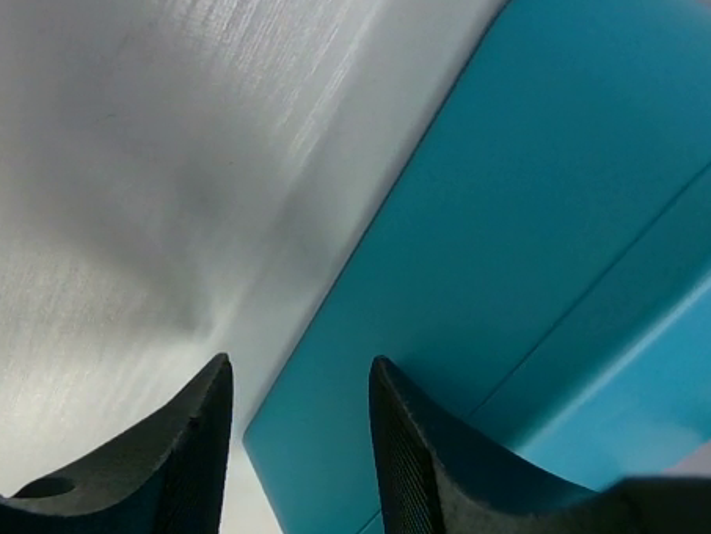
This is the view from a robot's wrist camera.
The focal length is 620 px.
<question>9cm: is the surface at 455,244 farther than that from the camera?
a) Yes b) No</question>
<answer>a</answer>
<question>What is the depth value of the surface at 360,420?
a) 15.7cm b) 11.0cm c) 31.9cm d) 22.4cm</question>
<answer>a</answer>
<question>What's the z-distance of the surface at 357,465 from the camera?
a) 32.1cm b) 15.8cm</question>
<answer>b</answer>
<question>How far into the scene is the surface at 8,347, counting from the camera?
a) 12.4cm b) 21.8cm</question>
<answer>a</answer>
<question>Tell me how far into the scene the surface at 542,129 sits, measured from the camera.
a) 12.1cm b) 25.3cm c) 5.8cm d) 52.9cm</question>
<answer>a</answer>
